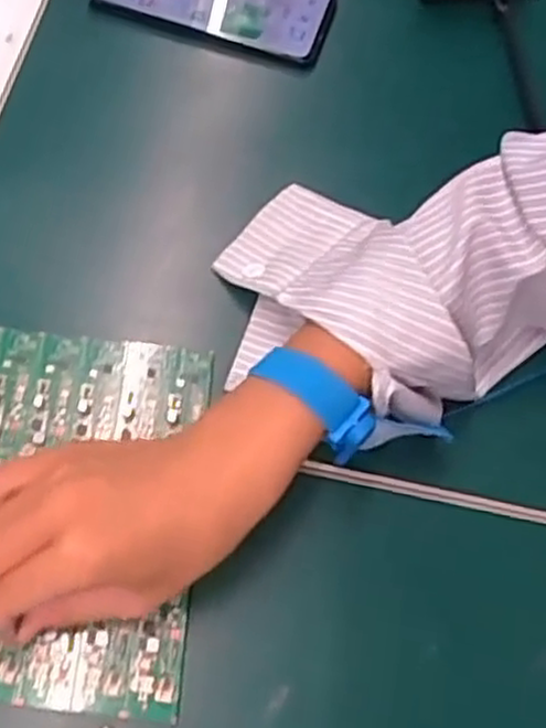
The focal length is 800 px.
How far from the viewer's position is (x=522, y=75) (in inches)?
21.52

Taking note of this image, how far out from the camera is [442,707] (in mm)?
375

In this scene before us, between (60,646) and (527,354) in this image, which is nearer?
(60,646)

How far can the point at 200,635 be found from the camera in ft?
1.205

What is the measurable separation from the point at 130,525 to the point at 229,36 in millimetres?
324

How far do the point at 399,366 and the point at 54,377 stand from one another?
168 millimetres

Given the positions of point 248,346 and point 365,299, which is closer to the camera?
point 365,299

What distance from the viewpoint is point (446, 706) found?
1.233ft

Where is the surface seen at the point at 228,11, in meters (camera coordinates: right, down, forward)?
(-0.028, -0.226, 0.494)

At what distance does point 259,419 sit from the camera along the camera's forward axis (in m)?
0.348

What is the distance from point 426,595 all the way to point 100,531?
164 millimetres

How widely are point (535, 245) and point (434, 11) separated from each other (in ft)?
0.773

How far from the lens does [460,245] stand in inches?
14.95

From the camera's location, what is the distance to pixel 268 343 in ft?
1.369

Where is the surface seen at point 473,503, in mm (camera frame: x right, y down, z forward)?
(94, 65, 408)

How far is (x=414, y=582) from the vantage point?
0.394 meters

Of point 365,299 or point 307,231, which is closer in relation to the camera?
point 365,299

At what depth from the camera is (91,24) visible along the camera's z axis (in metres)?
0.489

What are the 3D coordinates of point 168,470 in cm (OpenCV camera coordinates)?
(-4.3, 4.2, 33.0)

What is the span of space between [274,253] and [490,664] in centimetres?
21.6

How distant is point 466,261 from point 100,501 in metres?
0.196
